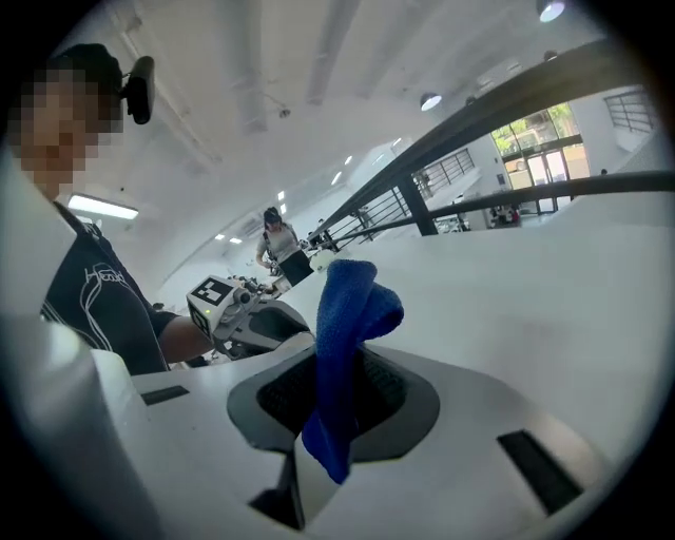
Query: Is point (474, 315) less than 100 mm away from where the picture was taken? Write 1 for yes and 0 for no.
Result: 0
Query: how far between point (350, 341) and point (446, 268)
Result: 279 mm
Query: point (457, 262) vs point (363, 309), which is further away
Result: point (457, 262)
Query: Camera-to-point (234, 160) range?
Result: 2707 mm
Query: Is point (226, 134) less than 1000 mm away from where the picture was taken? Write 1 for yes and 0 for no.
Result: 0
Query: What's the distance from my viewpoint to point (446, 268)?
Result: 277 mm
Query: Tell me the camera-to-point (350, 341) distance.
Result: 93 mm
